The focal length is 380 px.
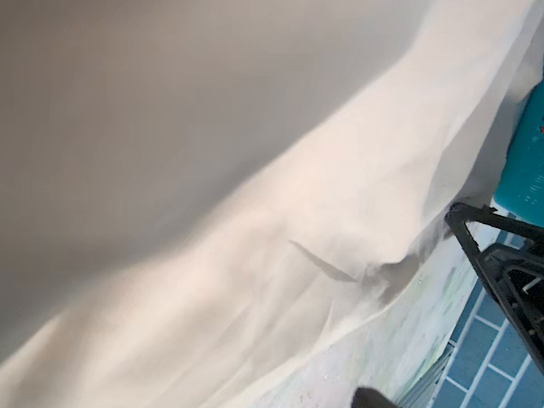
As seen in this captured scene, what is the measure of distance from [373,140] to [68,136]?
0.142m

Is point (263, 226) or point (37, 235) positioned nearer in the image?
point (37, 235)

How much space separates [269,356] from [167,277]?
10.2cm

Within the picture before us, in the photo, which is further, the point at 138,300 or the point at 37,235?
the point at 138,300

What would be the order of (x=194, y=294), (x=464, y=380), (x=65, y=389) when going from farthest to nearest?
1. (x=464, y=380)
2. (x=194, y=294)
3. (x=65, y=389)

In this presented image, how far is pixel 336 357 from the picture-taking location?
0.316 m

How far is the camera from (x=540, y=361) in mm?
286

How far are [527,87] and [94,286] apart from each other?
0.452m

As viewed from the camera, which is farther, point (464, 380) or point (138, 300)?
point (464, 380)

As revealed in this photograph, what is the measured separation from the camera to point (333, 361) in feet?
1.020

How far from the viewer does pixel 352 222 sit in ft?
0.688

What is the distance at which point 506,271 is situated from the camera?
0.309 m

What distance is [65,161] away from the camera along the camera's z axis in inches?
3.14

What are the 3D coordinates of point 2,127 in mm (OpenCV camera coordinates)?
(-54, -14, 65)

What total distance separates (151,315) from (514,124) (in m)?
0.446

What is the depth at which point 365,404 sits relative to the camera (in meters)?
0.098

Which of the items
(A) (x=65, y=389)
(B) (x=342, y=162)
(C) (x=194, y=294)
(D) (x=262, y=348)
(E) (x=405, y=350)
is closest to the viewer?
(A) (x=65, y=389)

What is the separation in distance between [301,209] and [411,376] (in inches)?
21.26

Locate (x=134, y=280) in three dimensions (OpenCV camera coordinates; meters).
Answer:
(-0.042, 0.022, 0.112)

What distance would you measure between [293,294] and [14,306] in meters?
0.131

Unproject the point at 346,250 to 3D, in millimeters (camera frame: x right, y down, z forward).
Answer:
(35, 23, 220)

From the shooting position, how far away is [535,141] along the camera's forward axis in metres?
0.464

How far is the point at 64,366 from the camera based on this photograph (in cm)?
10.3
